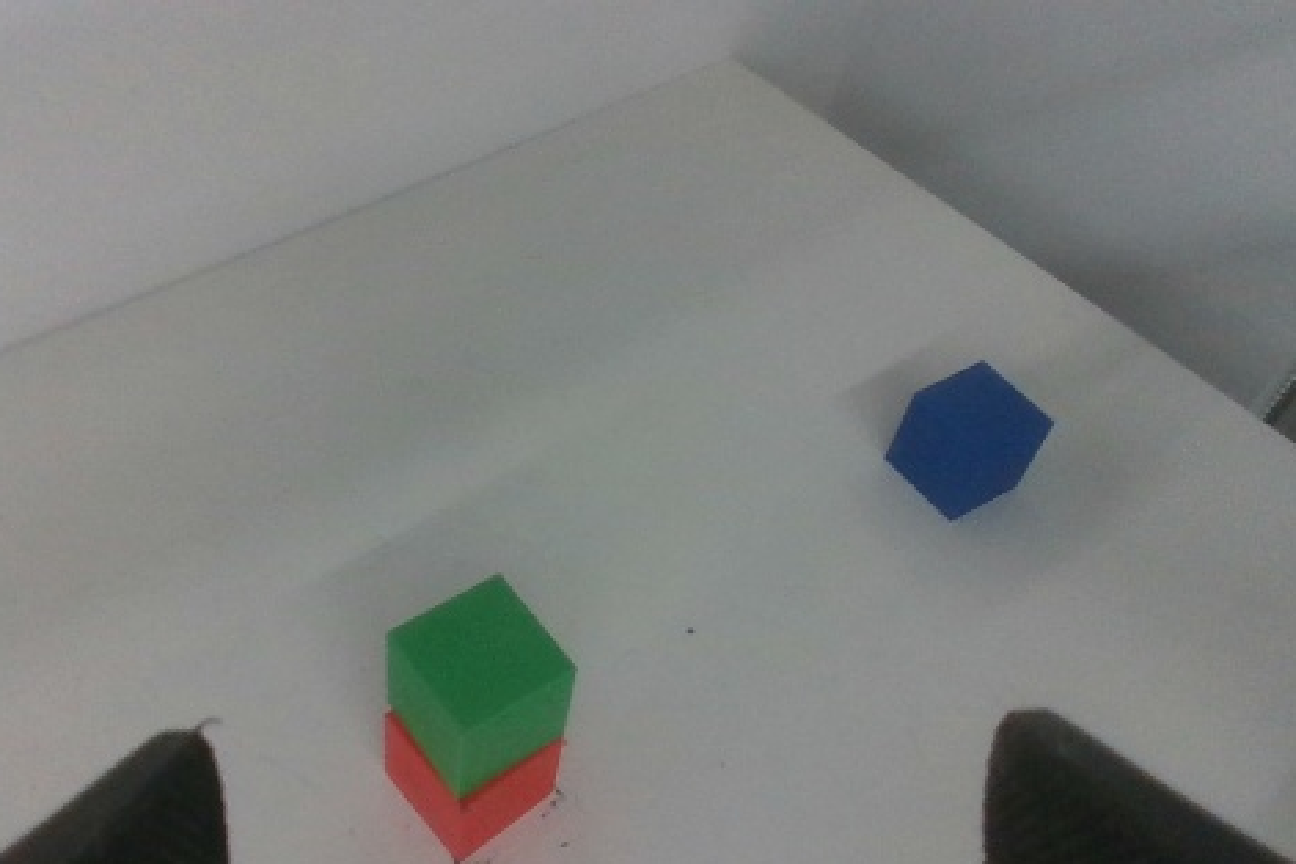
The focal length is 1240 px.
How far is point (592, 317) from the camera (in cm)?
73.2
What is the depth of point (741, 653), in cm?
58.8
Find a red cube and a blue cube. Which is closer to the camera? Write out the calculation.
Red cube: at (466, 824), depth ~ 48.1 cm
Blue cube: at (969, 438), depth ~ 61.3 cm
Compare the depths: 48.1 < 61.3
Answer: red cube
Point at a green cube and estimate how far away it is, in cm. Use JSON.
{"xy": [482, 664], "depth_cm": 43.6}
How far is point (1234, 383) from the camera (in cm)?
90.6
